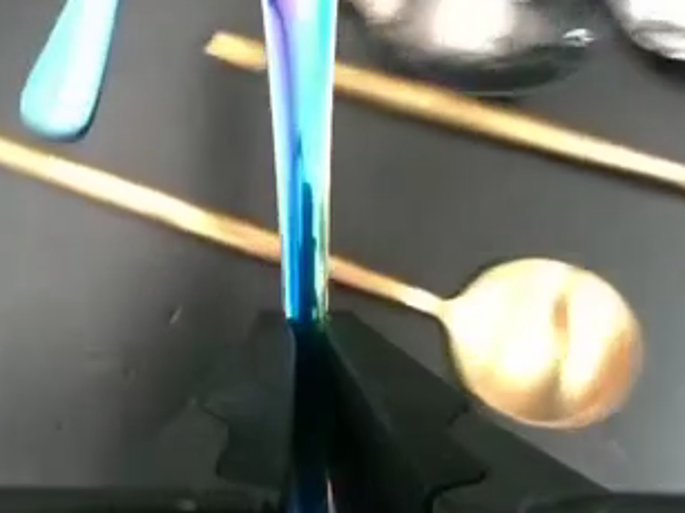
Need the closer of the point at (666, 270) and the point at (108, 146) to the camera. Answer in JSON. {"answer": "point at (108, 146)"}
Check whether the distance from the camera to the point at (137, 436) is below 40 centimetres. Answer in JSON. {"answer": true}
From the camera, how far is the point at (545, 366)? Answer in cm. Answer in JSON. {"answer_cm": 17.8}
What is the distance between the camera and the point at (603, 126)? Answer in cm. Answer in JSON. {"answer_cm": 20.3}
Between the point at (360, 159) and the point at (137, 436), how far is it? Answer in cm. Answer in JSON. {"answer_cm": 8.7}
